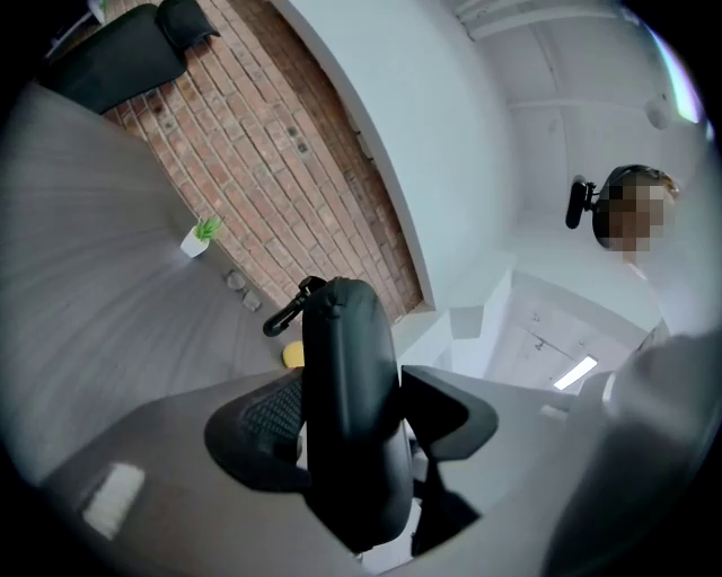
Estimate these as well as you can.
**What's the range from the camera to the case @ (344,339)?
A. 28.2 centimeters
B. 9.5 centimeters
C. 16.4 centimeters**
B.

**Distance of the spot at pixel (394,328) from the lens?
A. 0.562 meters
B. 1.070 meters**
B.

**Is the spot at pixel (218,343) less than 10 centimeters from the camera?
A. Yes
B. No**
B.

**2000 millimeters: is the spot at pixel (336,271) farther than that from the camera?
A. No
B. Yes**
A.

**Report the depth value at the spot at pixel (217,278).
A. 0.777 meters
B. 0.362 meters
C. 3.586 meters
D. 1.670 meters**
B.

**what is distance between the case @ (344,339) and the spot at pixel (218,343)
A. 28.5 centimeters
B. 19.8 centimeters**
A.

